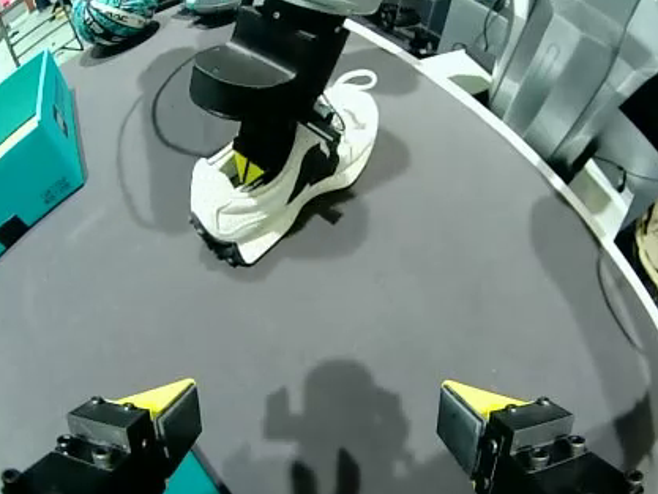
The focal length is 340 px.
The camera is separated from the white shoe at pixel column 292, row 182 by 33 centimeters.
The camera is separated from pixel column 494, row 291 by 36 centimeters.
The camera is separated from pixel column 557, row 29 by 46 centimeters.
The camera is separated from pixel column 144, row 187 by 41 centimeters.
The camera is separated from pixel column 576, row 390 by 30 centimeters.
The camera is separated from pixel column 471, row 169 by 45 centimeters.
